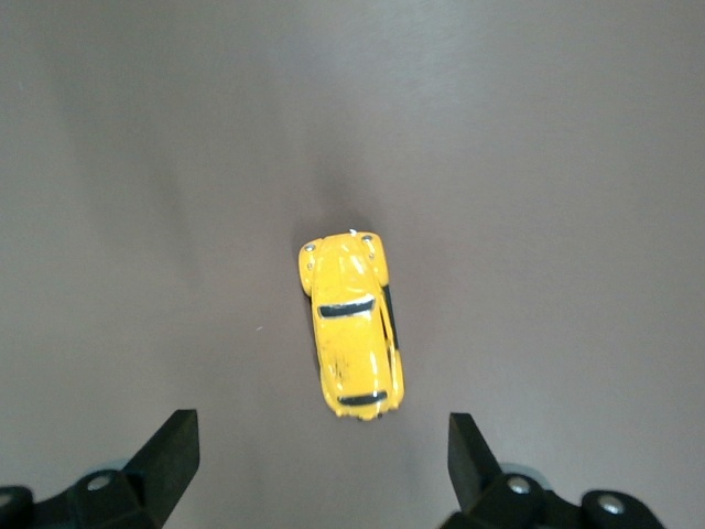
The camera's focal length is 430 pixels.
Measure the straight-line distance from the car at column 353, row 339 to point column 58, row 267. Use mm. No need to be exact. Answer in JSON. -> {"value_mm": 187}
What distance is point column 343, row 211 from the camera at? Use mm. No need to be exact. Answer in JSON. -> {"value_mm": 249}
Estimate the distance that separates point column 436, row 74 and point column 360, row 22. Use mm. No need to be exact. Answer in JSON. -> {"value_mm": 52}
